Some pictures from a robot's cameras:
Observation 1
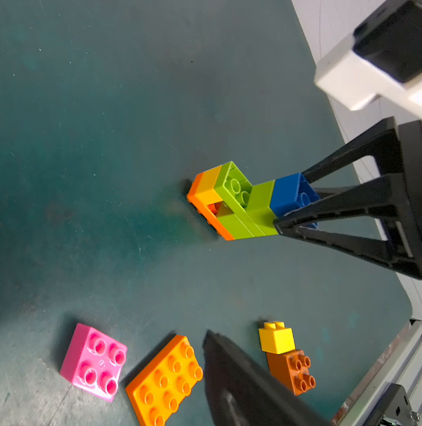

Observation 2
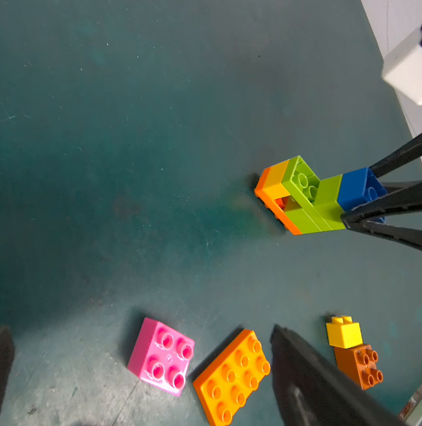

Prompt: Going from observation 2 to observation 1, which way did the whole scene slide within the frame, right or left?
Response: Left.

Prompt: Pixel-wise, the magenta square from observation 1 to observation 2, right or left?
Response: Right.

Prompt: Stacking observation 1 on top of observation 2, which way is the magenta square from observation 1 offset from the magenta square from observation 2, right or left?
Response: Left.

